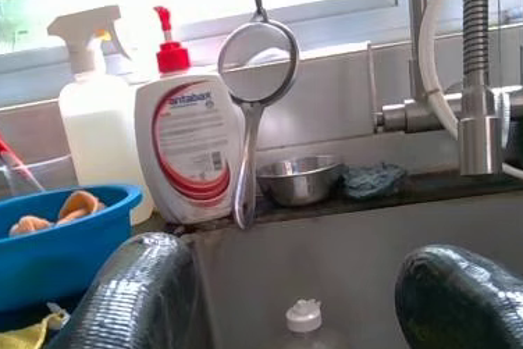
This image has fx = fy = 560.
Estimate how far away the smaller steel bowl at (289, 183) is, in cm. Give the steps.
Real span ≈ 7.3 cm
Edges: (262, 189), (341, 174)
Span in pixels = √((341 − 262)² + (189 − 174)²) = 80 px
Depth = focal length × real span ÷ span in pixels = 560 × 7.3 ÷ 80 = 51.1 cm
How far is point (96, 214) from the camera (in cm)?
36.4
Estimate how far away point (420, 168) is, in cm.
53.7
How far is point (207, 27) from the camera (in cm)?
60.1
